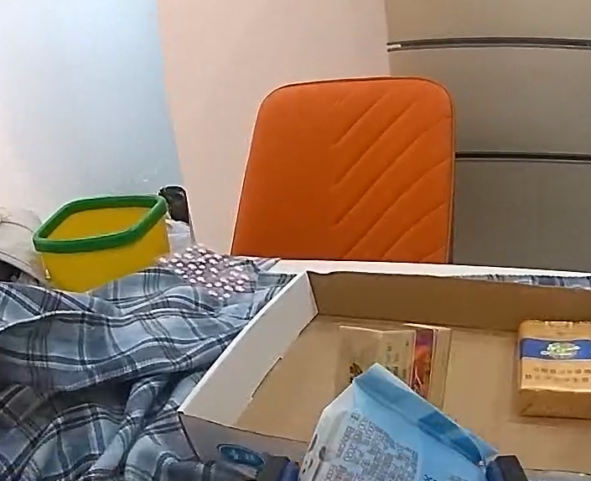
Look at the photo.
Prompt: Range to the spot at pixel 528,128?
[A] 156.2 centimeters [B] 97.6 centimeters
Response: [B]

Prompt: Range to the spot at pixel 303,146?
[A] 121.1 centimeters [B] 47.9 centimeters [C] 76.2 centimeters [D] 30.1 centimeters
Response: [C]

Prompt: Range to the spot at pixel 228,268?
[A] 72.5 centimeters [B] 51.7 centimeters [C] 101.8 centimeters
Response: [B]

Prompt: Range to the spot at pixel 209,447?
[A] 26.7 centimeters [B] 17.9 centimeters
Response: [A]

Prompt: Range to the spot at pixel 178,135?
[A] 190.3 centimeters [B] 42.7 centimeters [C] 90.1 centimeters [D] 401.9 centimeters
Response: [A]

